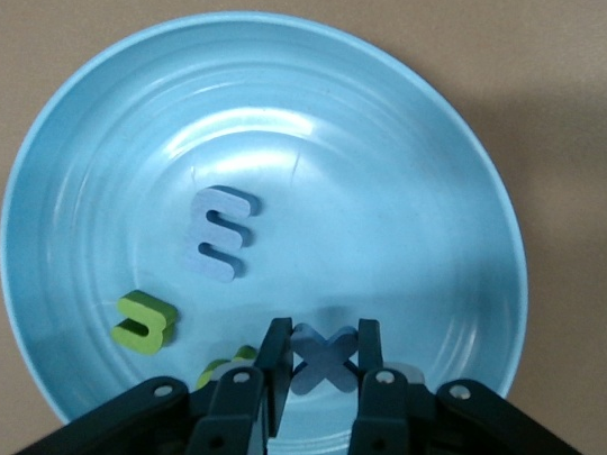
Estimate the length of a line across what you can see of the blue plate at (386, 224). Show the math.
Actual span ≈ 18.6 cm
Edge pixels: (1, 224), (506, 194)
Apparent span = √((506 − 1)² + (224 − 194)²) = 506 px
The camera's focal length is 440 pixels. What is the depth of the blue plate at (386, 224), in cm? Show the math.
Depth = focal length × actual span ÷ apparent span = 440 × 18.6 ÷ 506 = 16.2 cm
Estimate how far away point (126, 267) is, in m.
0.187
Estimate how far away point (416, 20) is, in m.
0.160
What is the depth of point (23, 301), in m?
0.174
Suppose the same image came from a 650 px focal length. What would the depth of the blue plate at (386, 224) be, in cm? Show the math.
Depth = focal length × actual span ÷ apparent span = 650 × 18.6 ÷ 506 = 23.9 cm
